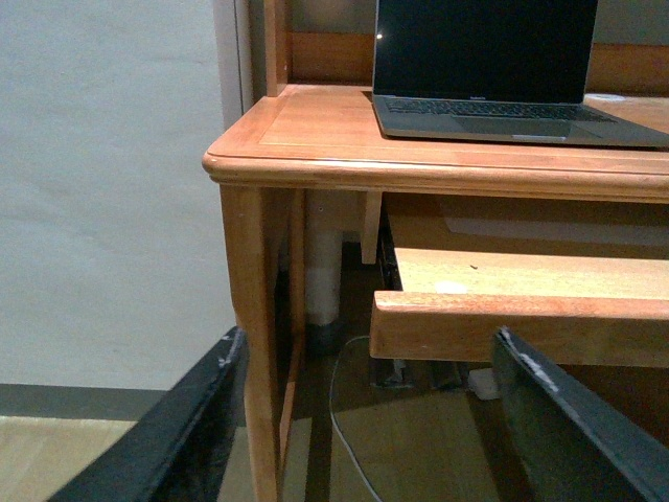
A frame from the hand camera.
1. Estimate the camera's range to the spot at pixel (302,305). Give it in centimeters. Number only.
104.4
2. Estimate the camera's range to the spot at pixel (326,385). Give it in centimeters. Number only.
108.6
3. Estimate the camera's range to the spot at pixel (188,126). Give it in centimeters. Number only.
62.3
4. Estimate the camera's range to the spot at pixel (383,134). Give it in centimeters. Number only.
43.2
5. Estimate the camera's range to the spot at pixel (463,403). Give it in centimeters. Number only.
106.6
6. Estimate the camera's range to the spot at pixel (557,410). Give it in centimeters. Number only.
7.4
